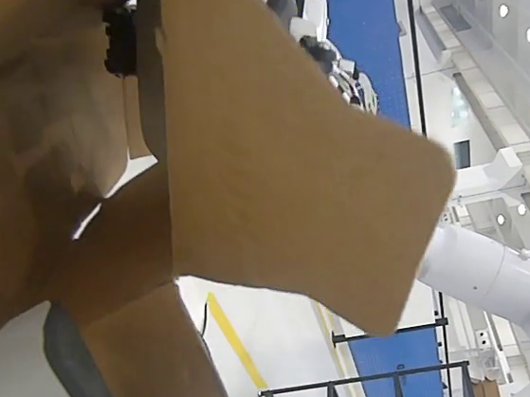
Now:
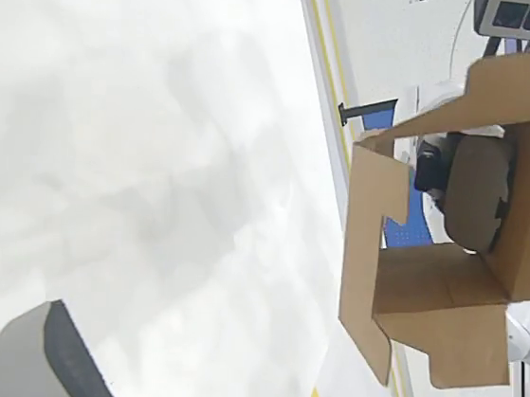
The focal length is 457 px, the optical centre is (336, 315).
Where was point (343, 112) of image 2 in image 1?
hidden
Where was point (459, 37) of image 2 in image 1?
out of view
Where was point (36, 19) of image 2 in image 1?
out of view
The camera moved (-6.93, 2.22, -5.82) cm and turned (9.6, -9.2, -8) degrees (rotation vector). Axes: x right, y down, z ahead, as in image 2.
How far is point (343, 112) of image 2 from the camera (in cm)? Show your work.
In image 1: hidden, so can't triangulate
Depth by eye ≈ 297.7 cm
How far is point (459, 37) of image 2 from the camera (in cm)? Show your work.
In image 1: out of view, so can't triangulate
Depth by eye ≈ 260.5 cm
